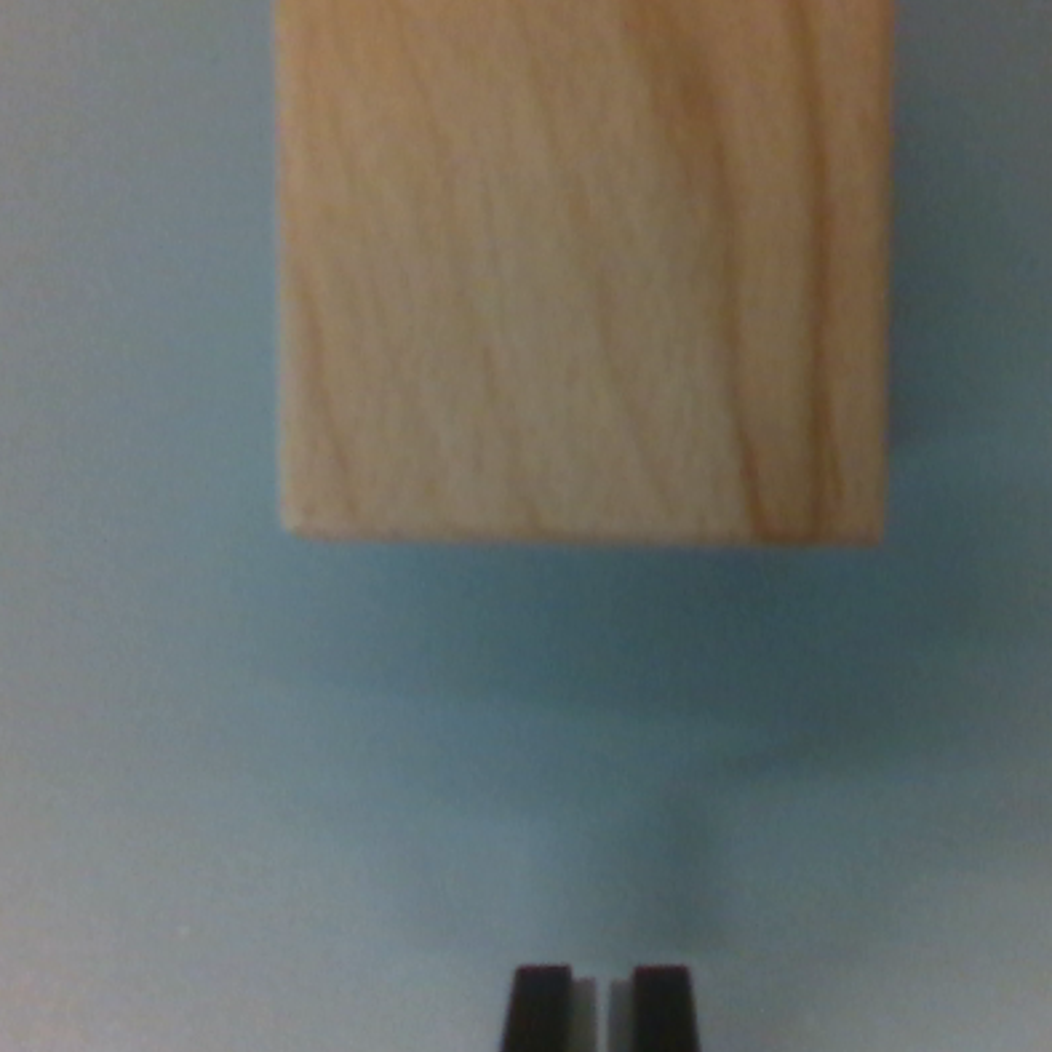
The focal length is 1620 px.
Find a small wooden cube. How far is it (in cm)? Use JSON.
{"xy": [586, 145], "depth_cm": 11.5}
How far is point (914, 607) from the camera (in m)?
0.160
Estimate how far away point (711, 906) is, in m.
0.161
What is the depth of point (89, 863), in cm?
16.1
